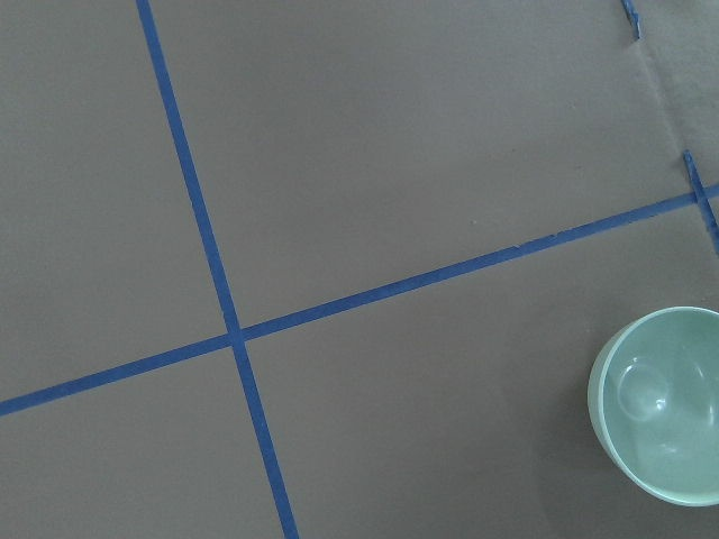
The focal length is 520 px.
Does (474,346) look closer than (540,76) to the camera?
Yes

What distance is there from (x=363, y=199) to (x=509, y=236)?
0.124 m

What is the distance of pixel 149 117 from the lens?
423 mm

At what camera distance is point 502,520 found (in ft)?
1.321

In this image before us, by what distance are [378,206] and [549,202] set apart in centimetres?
14.4

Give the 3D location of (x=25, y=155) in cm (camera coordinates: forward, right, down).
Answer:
(41.4, -26.6, -9.3)

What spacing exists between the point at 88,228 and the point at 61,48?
0.153 metres

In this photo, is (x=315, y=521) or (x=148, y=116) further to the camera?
(x=148, y=116)

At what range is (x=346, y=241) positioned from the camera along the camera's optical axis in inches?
16.58

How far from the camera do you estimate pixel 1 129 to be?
0.415 m

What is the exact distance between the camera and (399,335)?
415 mm

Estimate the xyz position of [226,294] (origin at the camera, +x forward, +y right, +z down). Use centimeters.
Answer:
(41.1, -10.5, 1.8)

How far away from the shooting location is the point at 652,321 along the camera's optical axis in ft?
1.291

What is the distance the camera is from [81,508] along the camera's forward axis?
38.6 cm

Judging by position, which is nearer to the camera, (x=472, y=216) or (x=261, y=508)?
(x=261, y=508)

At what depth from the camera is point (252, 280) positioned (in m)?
0.413

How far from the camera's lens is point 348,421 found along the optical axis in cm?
40.5

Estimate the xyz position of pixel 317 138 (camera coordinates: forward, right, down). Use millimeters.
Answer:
(430, -35, -110)

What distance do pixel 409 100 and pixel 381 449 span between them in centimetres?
28.5

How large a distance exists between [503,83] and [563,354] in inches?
9.14

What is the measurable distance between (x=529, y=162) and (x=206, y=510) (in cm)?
37.7
